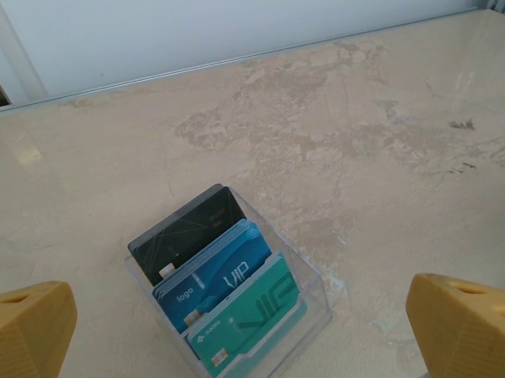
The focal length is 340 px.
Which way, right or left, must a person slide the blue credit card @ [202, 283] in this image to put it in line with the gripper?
right

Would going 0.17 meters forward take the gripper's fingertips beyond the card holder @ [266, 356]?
Yes

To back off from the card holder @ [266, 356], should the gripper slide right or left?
left

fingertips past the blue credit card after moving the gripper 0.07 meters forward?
No

